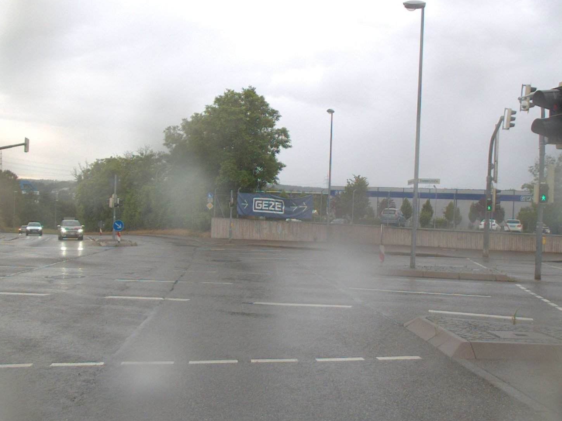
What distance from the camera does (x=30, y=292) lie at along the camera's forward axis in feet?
42.6

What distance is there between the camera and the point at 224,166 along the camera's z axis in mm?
47647

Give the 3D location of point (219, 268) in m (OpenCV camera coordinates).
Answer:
(-1.91, 1.73, 19.49)

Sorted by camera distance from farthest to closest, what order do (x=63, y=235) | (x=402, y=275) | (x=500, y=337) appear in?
1. (x=63, y=235)
2. (x=402, y=275)
3. (x=500, y=337)

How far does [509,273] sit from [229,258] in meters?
10.7

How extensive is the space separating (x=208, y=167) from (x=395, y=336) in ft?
146

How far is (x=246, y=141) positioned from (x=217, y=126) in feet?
9.16

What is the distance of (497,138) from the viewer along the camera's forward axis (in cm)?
3090

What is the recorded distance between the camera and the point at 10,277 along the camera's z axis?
16529mm

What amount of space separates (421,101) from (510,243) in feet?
54.7

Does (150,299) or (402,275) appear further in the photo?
(402,275)

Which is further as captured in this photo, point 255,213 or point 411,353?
point 255,213

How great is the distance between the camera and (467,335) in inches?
297

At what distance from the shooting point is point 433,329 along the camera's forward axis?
823cm

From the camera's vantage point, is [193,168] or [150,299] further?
[193,168]

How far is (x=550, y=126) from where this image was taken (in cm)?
621

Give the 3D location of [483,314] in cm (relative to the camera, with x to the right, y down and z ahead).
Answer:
(342, 167, 1058)

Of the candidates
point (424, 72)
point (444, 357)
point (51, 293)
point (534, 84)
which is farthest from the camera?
point (424, 72)

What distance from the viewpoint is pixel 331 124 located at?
39.1 metres

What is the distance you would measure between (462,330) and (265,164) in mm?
42364

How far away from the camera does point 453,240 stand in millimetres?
34528

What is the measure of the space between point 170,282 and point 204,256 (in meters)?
10.6

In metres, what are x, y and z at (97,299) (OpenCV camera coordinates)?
(-3.47, 1.61, 11.78)
